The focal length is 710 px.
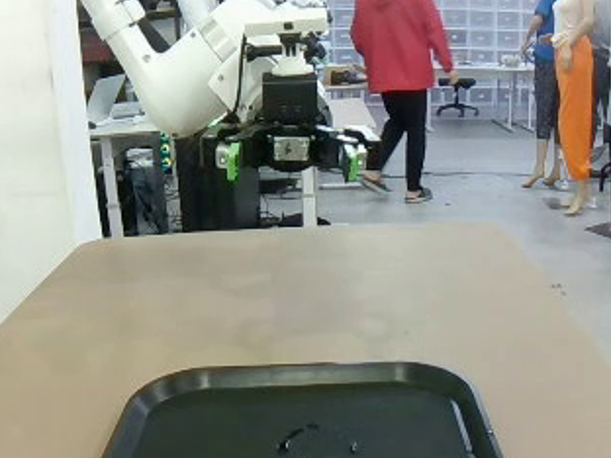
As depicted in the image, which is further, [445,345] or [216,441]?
[445,345]

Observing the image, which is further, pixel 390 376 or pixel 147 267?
pixel 147 267

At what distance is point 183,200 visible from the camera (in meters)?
3.112

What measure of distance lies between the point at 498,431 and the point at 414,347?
0.149 meters

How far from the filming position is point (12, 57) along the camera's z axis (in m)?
1.754

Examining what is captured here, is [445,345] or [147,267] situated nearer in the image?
[445,345]

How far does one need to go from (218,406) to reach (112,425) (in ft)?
0.264

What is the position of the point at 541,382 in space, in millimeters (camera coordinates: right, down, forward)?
(180, 114, 514)

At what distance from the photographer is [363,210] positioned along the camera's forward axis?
164.33 inches

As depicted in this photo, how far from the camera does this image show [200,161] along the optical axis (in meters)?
3.006

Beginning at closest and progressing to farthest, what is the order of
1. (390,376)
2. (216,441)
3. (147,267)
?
1. (216,441)
2. (390,376)
3. (147,267)

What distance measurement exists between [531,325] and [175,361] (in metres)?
0.315

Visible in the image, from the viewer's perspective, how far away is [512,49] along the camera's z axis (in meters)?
5.747

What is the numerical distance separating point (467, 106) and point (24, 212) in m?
4.764

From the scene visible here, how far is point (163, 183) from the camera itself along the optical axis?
352.0 cm

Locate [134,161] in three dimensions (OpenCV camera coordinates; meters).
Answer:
(-0.873, -0.354, 3.580)

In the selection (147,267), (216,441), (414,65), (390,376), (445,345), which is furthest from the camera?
(414,65)

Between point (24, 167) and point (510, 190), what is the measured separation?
354.9 cm

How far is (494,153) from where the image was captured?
18.768 feet

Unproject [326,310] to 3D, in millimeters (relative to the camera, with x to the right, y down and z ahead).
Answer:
(20, 78, 685)

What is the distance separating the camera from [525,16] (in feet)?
18.589

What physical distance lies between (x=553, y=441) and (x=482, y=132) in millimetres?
6126

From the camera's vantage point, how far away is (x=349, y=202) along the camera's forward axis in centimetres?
438.0
